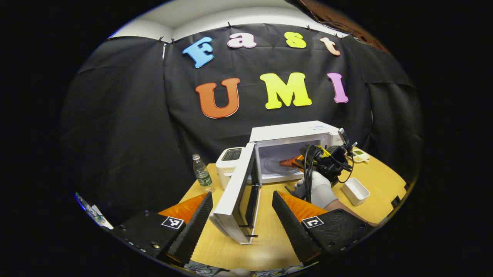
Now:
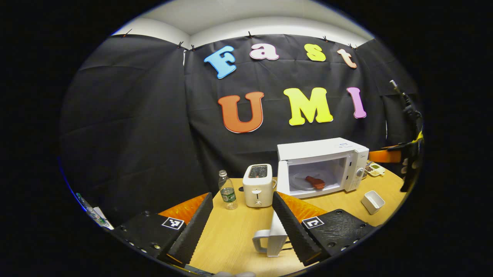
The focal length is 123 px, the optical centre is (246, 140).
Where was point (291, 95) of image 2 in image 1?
[267, 80]
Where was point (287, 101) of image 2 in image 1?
[264, 86]
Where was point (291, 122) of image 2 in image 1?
[267, 106]
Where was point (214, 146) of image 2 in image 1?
[193, 133]
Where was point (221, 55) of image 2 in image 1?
[199, 46]
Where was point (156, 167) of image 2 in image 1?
[140, 157]
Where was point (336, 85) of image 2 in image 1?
[316, 70]
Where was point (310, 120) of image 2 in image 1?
[287, 104]
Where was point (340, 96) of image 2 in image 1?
[320, 81]
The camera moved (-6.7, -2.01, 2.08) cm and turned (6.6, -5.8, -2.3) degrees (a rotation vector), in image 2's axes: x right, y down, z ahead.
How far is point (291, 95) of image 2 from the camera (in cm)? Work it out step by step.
Match in image 1: (267, 80)
Lens distortion: too large to triangulate
Estimated depth: about 74.6 cm
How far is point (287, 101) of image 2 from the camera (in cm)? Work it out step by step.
Match in image 1: (264, 86)
Lens distortion: too large to triangulate
Estimated depth: about 75.3 cm
